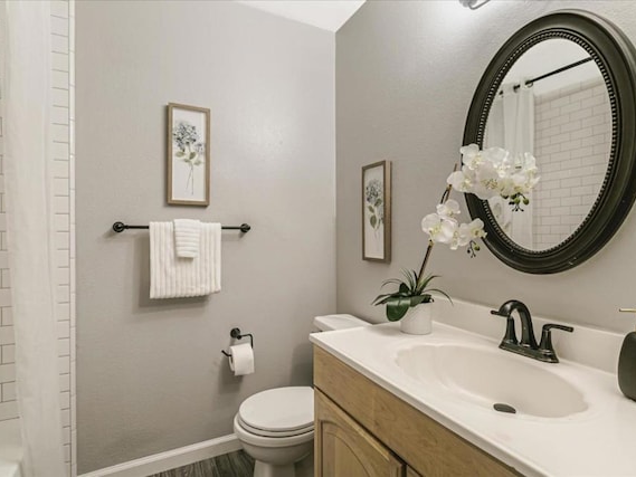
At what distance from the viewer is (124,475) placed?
62.6 inches

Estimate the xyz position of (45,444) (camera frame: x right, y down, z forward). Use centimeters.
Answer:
(-97, 73, 116)

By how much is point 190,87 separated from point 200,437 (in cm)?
187

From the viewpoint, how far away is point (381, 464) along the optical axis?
84 centimetres

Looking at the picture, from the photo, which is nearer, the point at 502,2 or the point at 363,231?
the point at 502,2

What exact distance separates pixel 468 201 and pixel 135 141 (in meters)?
1.54

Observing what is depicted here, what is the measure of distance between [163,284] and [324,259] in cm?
95

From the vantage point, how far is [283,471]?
4.85ft

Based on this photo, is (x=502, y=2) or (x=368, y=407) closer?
(x=368, y=407)

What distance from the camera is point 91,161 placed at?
5.02ft

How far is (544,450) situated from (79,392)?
1.80 m

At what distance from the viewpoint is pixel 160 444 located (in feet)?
5.53

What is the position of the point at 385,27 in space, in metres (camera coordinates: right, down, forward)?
(0.34, -1.07, 1.69)

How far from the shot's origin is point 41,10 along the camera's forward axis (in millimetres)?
1157

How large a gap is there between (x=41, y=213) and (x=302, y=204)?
1.26 meters

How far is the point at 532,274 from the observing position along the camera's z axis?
1040 millimetres

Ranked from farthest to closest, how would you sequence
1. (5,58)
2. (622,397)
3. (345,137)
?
(345,137) → (5,58) → (622,397)

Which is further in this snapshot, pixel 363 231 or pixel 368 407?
pixel 363 231

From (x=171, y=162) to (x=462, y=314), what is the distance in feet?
4.96

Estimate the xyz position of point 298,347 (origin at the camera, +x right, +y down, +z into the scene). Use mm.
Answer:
(-118, 673, 2037)

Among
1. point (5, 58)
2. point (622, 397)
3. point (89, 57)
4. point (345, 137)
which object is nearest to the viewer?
point (622, 397)

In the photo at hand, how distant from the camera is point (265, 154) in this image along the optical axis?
6.34ft

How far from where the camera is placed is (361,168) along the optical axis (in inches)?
73.6
